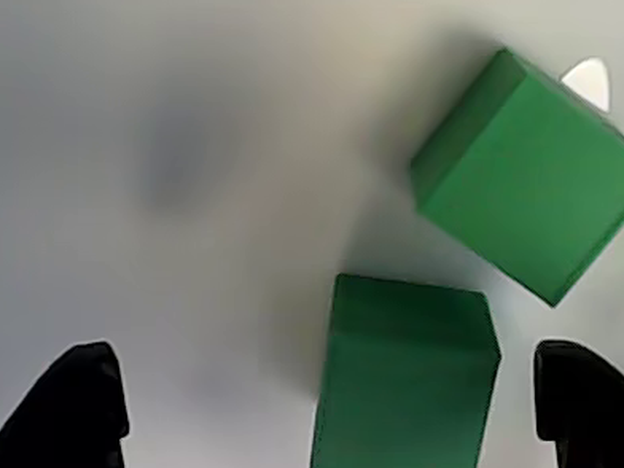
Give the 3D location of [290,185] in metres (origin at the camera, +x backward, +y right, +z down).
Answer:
(-0.115, -0.003, -0.006)

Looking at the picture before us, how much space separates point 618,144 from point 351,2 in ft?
0.13

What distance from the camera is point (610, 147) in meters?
0.10

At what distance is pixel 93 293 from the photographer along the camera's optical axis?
120 millimetres

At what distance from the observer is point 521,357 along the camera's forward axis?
12.0 centimetres

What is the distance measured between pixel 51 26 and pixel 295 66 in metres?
0.03

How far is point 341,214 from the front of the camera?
11.6cm

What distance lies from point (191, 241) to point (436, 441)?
42mm

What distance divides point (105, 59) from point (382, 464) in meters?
0.06

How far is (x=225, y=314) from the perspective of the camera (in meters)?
0.12

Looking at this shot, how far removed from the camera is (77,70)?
11.2 cm

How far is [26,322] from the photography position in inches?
4.80

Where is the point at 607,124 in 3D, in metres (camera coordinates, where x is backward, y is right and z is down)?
(-0.097, 0.034, -0.013)

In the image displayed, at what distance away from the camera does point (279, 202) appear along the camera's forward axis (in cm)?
11.6

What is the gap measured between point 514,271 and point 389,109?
2.7 cm

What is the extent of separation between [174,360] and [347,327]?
32 millimetres

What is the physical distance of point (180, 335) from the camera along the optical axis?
4.77 inches

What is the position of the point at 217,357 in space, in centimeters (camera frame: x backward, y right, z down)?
(-12.2, -1.4, 1.7)
